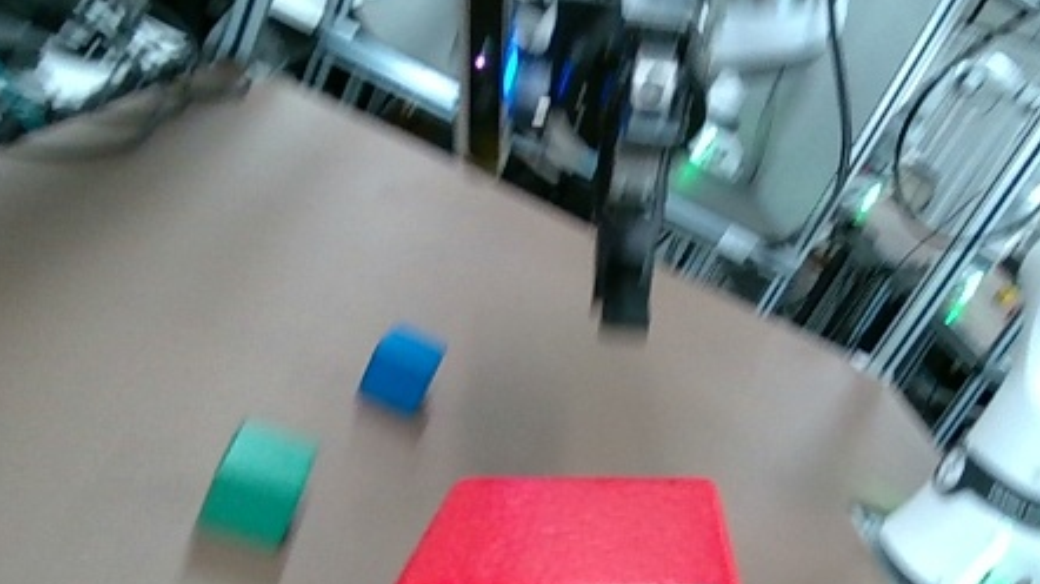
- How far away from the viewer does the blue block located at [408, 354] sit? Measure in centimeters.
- It's roughly 76.5 cm from the lens.
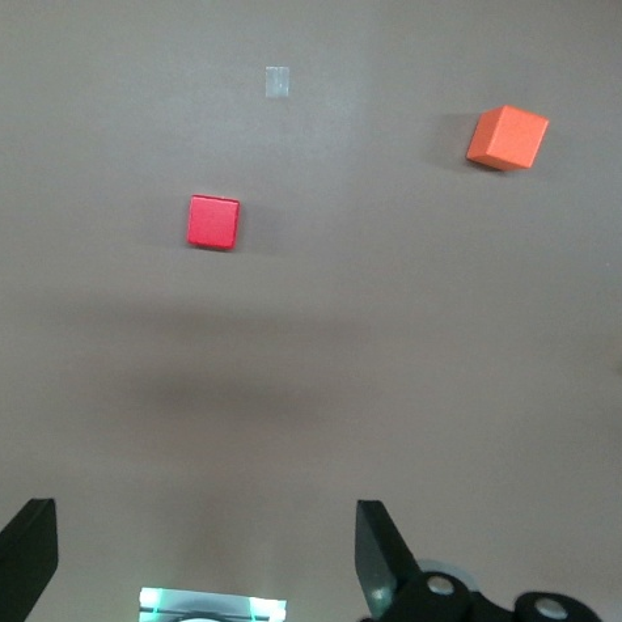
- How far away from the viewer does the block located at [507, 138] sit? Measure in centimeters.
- It's roughly 50.1 cm from the lens.
